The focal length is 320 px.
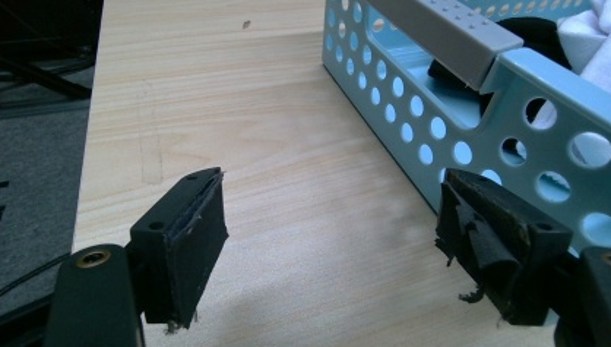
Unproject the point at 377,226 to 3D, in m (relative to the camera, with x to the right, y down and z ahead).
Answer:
(0.034, 0.024, 0.148)

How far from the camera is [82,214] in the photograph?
0.463 feet

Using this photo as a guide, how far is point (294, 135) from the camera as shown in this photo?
18.4 cm

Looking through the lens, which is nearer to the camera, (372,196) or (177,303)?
(177,303)

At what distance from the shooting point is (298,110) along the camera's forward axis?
199 mm

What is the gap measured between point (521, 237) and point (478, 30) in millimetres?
62

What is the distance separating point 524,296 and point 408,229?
80mm

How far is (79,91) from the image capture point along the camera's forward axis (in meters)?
1.116

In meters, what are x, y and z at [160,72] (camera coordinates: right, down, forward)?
(-0.099, -0.069, 0.215)

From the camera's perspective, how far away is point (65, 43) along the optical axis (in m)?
1.103

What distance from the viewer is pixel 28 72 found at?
1.025m

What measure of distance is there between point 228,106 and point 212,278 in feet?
0.361

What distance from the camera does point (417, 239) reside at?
0.474 feet

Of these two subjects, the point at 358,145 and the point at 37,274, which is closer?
the point at 358,145

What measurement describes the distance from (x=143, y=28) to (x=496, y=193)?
278mm

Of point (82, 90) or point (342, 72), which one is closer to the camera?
point (342, 72)

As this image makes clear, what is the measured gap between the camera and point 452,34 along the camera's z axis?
3.79 inches

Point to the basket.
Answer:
(465, 120)
